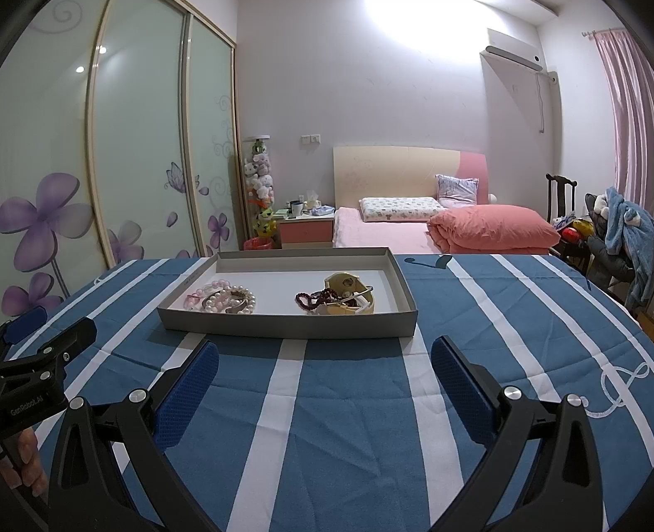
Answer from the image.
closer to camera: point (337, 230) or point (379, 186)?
point (337, 230)
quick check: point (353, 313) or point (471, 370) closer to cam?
point (471, 370)
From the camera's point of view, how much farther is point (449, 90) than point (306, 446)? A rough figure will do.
164 centimetres
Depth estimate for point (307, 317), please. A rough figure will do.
27 centimetres
